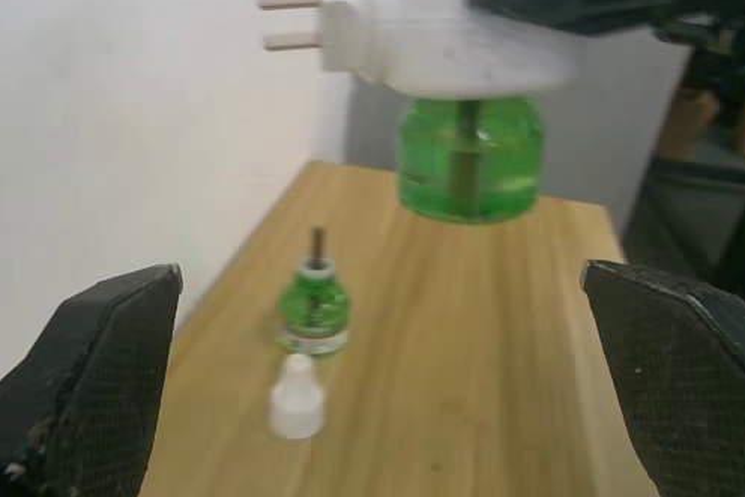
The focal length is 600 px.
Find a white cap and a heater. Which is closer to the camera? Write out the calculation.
White cap: pixel (296, 397), depth ≈ 29.3 cm
Heater: pixel (448, 17), depth ≈ 13.1 cm
Compare the depths: 13.1 < 29.3
Answer: heater
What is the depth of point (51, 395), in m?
0.062
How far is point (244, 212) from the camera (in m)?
0.442
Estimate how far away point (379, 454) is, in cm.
30.0
